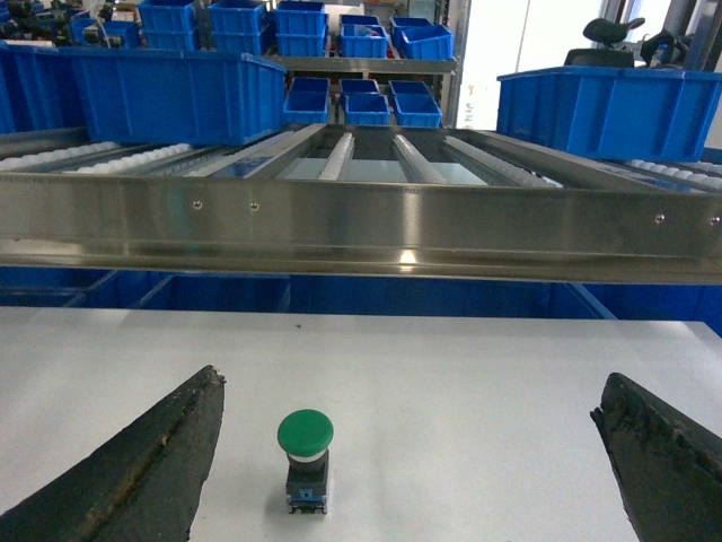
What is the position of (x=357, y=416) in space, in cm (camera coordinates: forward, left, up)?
(41.5, 1.0, -12.6)

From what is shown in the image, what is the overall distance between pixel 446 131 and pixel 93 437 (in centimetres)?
125.6

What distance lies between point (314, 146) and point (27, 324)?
2.329ft

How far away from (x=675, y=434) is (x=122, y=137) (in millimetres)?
1033

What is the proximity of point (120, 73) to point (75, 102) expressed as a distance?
173 millimetres

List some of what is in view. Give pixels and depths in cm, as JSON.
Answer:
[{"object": "green button", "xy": [306, 444], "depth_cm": 29.4}]

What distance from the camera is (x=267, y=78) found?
3.410ft

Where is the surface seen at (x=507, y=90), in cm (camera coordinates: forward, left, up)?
(117.5, -36.1, 49.1)

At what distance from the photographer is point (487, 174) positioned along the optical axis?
2.734 feet

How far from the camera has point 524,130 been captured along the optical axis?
1072 mm

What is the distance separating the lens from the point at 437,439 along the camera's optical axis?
1.301ft

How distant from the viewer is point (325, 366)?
1.543 feet

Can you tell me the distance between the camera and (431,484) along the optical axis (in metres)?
0.36

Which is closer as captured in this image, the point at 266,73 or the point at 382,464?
the point at 382,464

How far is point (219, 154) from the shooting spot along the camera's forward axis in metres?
0.91

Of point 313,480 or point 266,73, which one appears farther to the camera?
point 266,73

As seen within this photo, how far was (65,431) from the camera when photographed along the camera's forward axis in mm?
385

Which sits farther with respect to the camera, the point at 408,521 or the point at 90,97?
the point at 90,97
